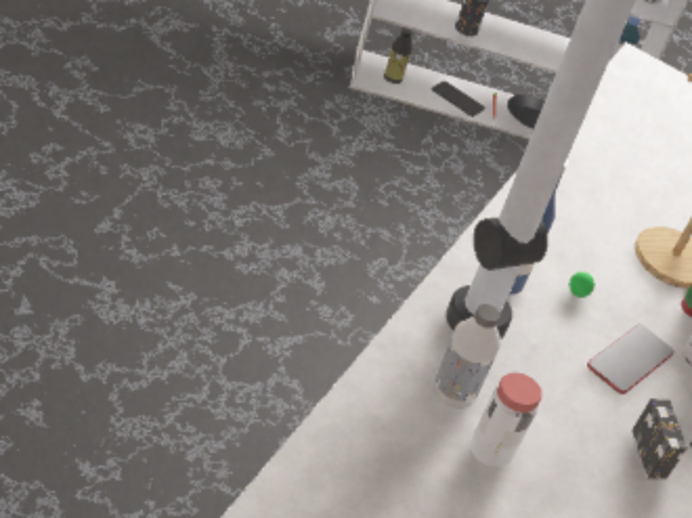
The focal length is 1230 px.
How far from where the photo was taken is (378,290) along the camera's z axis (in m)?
2.916

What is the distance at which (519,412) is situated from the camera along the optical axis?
1.459 meters

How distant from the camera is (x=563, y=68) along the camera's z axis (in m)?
1.432

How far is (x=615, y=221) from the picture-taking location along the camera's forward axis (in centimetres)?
198.1

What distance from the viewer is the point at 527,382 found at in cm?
148.1

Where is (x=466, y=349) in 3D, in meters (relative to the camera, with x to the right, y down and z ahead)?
(0.150, 0.112, 1.528)

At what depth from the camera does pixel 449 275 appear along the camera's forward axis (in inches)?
70.32

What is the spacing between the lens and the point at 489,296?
5.429 feet

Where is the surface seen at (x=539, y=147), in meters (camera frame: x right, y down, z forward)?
(0.236, -0.136, 1.495)

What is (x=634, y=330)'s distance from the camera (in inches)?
70.06
